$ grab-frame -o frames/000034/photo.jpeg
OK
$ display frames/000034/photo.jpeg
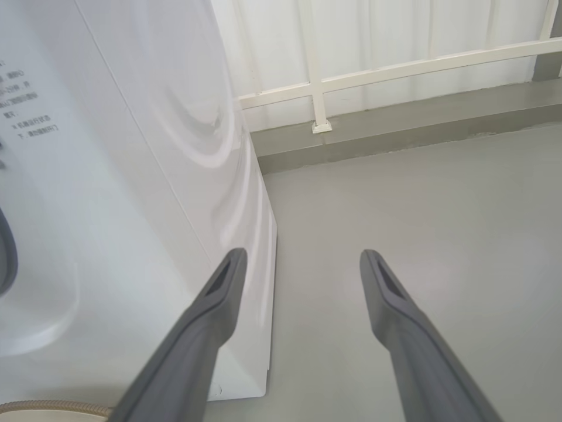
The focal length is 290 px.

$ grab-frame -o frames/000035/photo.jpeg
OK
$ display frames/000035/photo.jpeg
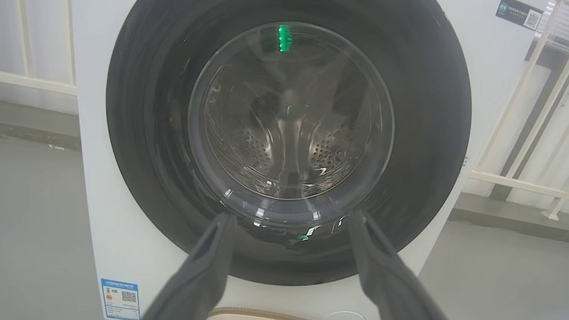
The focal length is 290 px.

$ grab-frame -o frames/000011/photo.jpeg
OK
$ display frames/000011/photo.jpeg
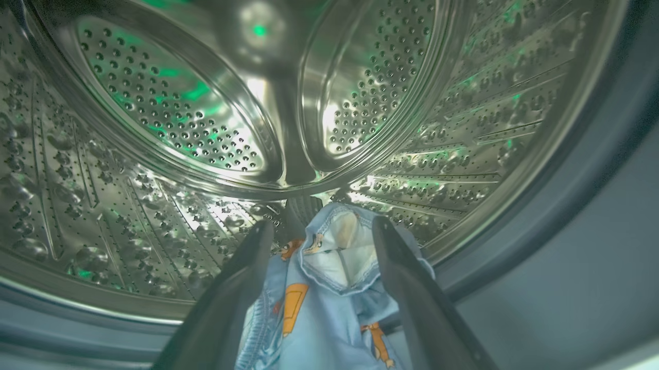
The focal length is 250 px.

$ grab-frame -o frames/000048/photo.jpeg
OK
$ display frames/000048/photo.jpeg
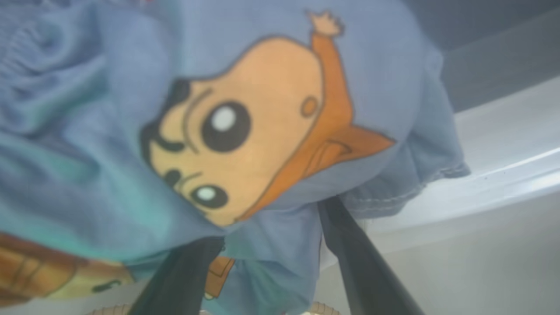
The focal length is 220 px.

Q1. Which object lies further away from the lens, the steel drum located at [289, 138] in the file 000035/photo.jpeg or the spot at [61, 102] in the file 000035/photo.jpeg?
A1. The spot at [61, 102] in the file 000035/photo.jpeg

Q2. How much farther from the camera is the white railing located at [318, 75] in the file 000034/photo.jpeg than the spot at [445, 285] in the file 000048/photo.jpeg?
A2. 0.502 m

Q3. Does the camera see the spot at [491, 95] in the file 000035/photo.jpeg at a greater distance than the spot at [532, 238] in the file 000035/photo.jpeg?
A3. No

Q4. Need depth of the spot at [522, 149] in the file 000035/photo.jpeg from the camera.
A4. Approximately 1.259 m

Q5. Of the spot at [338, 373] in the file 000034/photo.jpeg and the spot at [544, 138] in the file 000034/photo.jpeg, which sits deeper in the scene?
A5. The spot at [544, 138] in the file 000034/photo.jpeg

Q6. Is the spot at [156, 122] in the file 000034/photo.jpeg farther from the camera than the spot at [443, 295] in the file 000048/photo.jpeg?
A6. No

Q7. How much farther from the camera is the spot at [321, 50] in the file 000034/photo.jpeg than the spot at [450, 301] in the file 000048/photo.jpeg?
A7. 0.524 m

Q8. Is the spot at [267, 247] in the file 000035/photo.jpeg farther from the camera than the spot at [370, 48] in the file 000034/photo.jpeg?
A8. No

